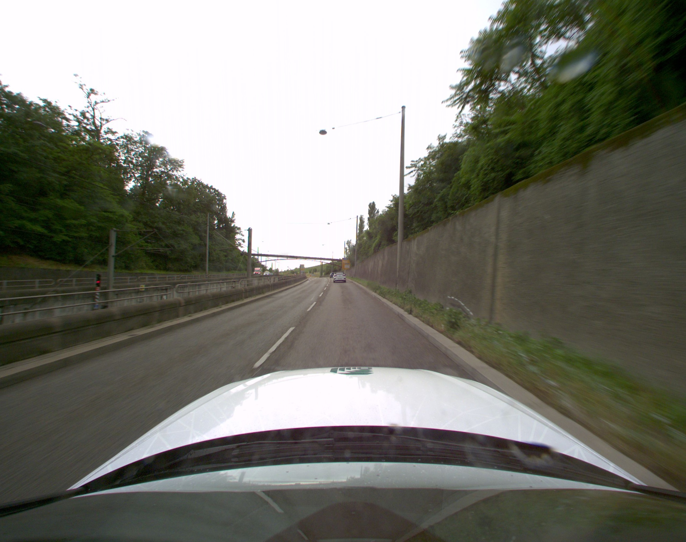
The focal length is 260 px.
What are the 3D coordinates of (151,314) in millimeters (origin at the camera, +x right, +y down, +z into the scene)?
(-5281, 1205, 6917)

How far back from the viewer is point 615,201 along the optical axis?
3.34m

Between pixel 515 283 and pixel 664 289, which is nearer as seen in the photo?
pixel 664 289

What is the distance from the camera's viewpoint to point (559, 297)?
159 inches

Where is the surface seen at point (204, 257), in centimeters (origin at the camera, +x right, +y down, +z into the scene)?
(-2675, -226, 4784)

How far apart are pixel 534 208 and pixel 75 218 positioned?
3917cm

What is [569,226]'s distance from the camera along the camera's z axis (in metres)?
4.00

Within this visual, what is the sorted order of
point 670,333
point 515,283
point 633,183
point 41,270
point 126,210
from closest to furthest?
point 670,333 < point 633,183 < point 515,283 < point 41,270 < point 126,210

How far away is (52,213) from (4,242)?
12.7 ft

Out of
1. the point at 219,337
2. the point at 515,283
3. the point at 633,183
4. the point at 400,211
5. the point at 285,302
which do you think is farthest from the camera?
the point at 400,211

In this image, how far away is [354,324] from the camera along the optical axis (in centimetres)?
745

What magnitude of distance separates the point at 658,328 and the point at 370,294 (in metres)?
14.5

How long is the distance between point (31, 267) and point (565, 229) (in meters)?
31.2

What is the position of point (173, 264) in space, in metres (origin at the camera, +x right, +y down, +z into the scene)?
(-26.01, -0.77, 38.35)

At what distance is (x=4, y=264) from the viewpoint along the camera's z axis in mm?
18097

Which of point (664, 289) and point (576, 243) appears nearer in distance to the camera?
point (664, 289)

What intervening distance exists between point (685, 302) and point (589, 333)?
1.08 meters

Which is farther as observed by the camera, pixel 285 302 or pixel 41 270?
pixel 41 270

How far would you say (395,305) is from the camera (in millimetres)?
10565

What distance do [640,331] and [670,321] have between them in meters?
0.32

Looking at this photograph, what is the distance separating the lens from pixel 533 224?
4.78 meters

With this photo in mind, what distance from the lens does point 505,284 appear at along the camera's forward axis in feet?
17.7

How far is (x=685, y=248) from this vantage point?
2.59 m
